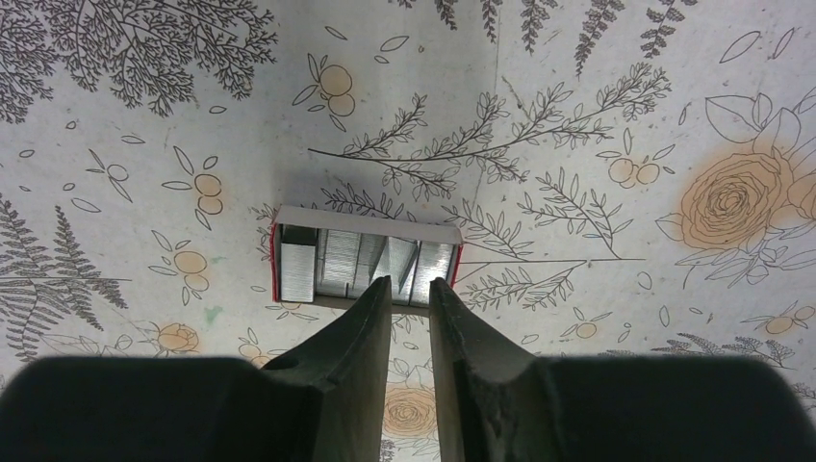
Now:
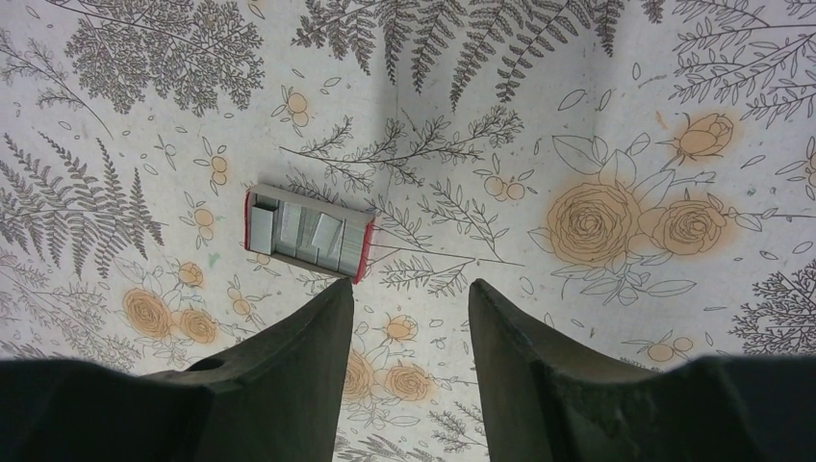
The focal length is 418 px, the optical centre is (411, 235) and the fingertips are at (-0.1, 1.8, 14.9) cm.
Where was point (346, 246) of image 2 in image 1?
[421, 273]
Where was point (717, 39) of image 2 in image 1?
out of view
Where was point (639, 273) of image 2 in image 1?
[775, 249]
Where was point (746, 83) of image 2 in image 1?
out of view
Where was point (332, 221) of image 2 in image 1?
[403, 245]
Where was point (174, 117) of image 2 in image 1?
[117, 121]
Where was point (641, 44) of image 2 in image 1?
out of view
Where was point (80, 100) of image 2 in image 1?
out of view
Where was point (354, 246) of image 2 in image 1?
[432, 271]
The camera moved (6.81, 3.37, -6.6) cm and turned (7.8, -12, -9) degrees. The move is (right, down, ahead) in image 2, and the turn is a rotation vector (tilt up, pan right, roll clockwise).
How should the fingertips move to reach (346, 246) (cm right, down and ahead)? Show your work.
Same point in image 1: (421, 273)
Lens distortion: small
Without the rotation = (421, 273) rotated by (-7.8, 12, 9) degrees = (500, 341)
Disparity in x = 500 − 346 = 154 px
Pixels from centre = 500 − 411 = 89 px
Depth = (focal length × move right − pixels from centre × move ahead) / disparity = (418 × 6.81 − 89 × (-6.6)) / 154 = (2846.58 − (-587.4)) / 154 = 3433.98 / 154 = 22.3 cm
Right of the camera = (x − centre x) × depth / focal length = (346 − 411) × 22.3 / 418 = -3.5 cm
Down from the camera = (y − centre y) × depth / focal length = (246 − 235) × 22.3 / 418 = 0.6 cm
Offset = (right, down, depth) − fingertips = (-3.5, 0.6, 22.3) − (-0.1, 1.8, 14.9) = (-3.4, -1.2, 7.4) cm
If I closed now, would that point be between the fingertips? no
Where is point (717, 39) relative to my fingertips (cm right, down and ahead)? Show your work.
Same point in image 1: out of view, so can't triangulate
Depth ≈ 15.7 cm
Right of the camera ≈ 11.7 cm
Down from the camera ≈ -7.5 cm
Offset = (right, down, depth) − fingertips = (11.7, -7.5, 15.7) − (-0.1, 1.8, 14.9) = (11.8, -9.3, 0.8) cm
If I closed now, would that point be between the fingertips? no
